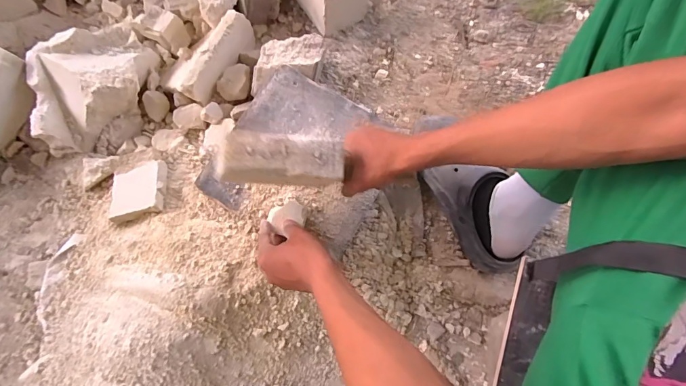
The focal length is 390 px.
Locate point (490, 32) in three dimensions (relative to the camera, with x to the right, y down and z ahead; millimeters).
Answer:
(283, -308, 750)

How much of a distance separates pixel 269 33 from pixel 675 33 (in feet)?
2.03

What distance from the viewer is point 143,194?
1.875 ft

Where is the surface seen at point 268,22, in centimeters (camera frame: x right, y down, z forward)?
(-14.3, -32.7, 74.9)

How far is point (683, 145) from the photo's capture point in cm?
29.2

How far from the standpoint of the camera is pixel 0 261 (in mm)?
601

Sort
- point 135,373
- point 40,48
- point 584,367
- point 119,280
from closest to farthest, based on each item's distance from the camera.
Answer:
point 584,367 → point 135,373 → point 119,280 → point 40,48

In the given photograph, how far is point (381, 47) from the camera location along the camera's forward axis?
744 mm

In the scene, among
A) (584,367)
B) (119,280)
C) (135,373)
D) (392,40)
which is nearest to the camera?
(584,367)

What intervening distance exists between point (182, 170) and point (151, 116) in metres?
0.12

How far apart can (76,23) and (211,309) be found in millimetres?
638

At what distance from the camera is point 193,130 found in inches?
26.11

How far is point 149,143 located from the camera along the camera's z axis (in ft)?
2.19

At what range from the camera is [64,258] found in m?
0.59

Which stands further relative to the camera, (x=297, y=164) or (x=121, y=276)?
(x=121, y=276)

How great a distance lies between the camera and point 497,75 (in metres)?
0.72

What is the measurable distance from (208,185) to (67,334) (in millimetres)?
274

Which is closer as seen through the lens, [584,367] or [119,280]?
[584,367]

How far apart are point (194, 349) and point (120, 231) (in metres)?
0.21

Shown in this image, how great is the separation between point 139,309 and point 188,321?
6.6cm

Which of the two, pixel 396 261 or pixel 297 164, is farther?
pixel 396 261

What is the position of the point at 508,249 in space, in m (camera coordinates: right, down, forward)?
(0.243, 0.083, 0.575)

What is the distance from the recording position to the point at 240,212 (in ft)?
1.88
